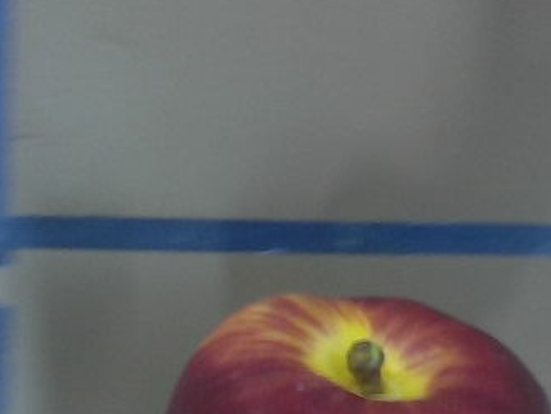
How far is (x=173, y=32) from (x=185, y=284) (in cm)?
7.5

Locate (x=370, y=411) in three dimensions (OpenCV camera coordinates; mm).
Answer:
(15, 32, 122)

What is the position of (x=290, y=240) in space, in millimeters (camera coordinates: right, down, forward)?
(5, 10, 235)

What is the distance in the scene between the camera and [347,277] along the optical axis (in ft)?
0.779

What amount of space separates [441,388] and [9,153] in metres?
0.151

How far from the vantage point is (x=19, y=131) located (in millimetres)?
227

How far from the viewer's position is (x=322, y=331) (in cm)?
13.8

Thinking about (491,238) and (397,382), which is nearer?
(397,382)

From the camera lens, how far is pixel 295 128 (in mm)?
229

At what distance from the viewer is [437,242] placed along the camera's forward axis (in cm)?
23.6

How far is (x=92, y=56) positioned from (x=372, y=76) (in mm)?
81

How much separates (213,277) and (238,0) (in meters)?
0.082

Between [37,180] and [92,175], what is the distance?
0.016m

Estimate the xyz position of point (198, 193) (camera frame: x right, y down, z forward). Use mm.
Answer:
(-23, -4, 232)

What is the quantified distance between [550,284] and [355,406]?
0.137 metres

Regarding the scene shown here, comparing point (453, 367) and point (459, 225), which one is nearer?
point (453, 367)

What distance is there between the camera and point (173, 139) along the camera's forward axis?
0.229 metres

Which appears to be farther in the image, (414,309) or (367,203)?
(367,203)

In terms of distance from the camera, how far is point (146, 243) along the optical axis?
0.235 m

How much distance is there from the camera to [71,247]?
0.234 meters

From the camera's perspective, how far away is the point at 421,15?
0.732 feet
